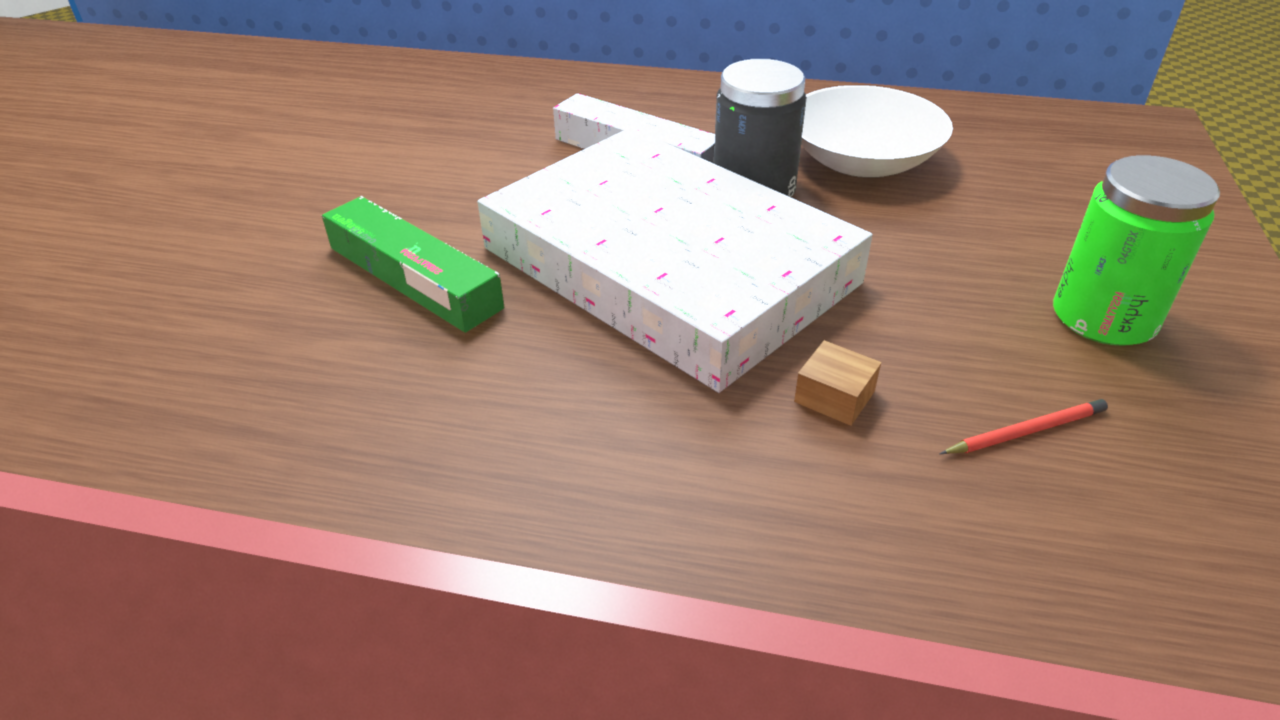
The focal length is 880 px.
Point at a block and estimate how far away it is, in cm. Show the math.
Pixel: (837, 382)
Edge pixels: (803, 367), (870, 395)
Span in the image = √((870 − 803)² + (395 − 367)²) = 73 px
Actual span ≈ 5.1 cm
Depth = focal length × actual span / span in the image = 880 × 5.1 / 73 = 61.5 cm
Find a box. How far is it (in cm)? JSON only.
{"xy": [676, 252], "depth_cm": 71.2}
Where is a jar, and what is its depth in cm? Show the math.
Pixel: (1135, 248)
Edge pixels: (1090, 338), (1174, 160)
Span in the image = √((1174 − 1090)² + (338 − 160)²) = 197 px
Actual span ≈ 14.3 cm
Depth = focal length × actual span / span in the image = 880 × 14.3 / 197 = 63.9 cm
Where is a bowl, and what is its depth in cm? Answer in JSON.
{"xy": [872, 130], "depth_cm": 96.0}
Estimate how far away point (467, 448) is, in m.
0.621
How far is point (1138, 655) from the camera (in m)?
0.494
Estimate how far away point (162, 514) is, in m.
0.437
